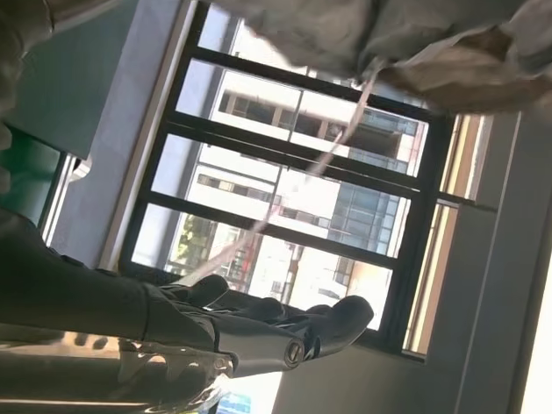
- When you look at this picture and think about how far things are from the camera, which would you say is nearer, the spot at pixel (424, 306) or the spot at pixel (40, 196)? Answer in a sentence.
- I'd say the spot at pixel (40, 196).
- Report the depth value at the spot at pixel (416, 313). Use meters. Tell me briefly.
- Approximately 2.60 m.
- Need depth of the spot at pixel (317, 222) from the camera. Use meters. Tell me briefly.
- Estimated at 2.81 m.
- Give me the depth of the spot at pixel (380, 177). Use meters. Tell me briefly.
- 2.82 m, roughly.
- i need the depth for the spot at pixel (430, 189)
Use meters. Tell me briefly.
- About 2.74 m from the camera.
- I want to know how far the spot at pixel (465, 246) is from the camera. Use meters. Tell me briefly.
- About 2.61 m.
